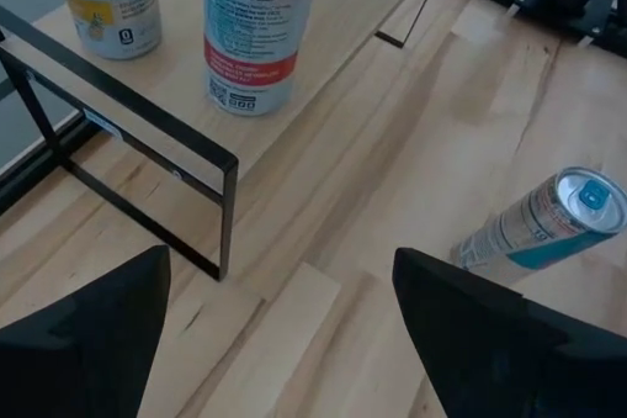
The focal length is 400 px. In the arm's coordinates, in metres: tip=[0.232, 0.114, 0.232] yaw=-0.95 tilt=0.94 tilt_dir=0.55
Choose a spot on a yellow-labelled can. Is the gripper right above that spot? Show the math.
Yellow-labelled can: pixel (110, 4)
Spot straight below the gripper: (242, 396)
Gap right in the image: about -0.092 m
Gap up in the image: about 0.180 m
Image right, in the arm's axes = (cos(yaw), sin(yaw)) = (cos(-0.95), sin(-0.95)) = (0.582, -0.813)
Image up, in the arm's axes = (-sin(yaw), cos(yaw)) = (0.813, 0.582)
Move = gap right * image right + gap up * image up = -0.092 * (0.582, -0.813) + 0.180 * (0.813, 0.582) = (0.093, 0.180) m
Target = tip + move = (0.232, 0.114) + (0.093, 0.180) = (0.325, 0.294) m
Distance to move = sqrt(0.093^2 + 0.180^2) = 0.203 m
Lined up (within 0.02 m)? 0.203 >= 0.02, so no
